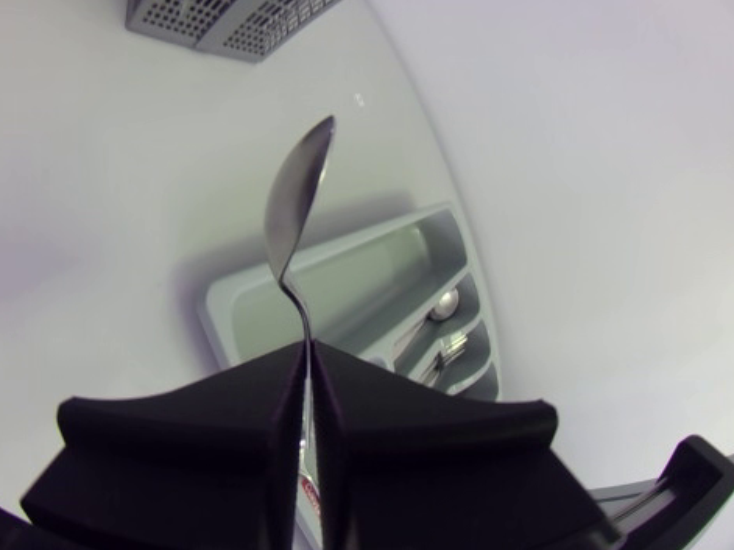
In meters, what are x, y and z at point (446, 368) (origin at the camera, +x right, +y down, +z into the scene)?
(0.105, 0.121, 0.444)

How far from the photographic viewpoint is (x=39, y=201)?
126mm

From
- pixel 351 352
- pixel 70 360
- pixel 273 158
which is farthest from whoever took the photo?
pixel 273 158

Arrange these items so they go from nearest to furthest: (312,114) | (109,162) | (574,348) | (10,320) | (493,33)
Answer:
(10,320) < (109,162) < (312,114) < (493,33) < (574,348)

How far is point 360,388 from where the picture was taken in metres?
0.06

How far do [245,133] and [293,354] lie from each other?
236 millimetres

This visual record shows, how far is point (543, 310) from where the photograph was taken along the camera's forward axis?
2.219 feet

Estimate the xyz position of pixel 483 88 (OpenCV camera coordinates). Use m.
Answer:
(0.240, -0.355, 0.596)

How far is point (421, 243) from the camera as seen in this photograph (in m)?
0.47

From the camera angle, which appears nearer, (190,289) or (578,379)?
(190,289)

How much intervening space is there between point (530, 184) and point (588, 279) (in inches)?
8.69

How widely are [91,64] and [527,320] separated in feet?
2.61

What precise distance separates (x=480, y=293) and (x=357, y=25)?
0.50 metres

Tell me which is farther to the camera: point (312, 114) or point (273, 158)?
point (312, 114)

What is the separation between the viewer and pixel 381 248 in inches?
15.28

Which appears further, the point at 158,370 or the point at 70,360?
the point at 158,370

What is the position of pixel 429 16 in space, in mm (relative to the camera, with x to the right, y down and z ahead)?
(151, -526, 584)

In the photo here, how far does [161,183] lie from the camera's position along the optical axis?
194 mm

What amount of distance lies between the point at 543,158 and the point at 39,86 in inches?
28.26

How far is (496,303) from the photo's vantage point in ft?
2.38

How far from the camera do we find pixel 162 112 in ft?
0.66

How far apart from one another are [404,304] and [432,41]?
57.4cm

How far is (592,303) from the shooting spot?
61.6 centimetres
